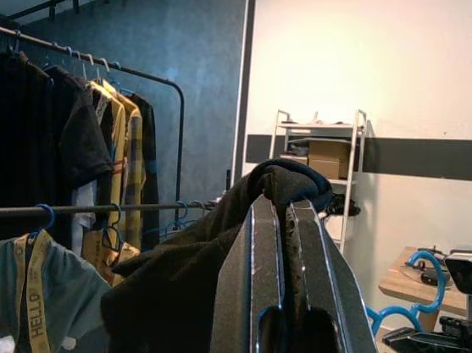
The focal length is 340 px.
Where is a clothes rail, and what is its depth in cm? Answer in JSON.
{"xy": [144, 207], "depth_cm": 97.9}
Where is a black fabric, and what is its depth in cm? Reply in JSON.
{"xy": [158, 315], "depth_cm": 11.6}
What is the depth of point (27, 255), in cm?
73.4
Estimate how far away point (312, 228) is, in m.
0.08
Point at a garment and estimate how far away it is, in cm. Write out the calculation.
Pixel: (46, 294)
Endpoints: (16, 239), (74, 338)
Size in pixels = √((74 - 16)² + (338 - 239)²) = 115 px
True size ≈ 25.1 cm
Distance = focal length · true size / size in pixels = 340 · 25.1 / 115 = 74.2 cm
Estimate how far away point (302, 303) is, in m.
0.06
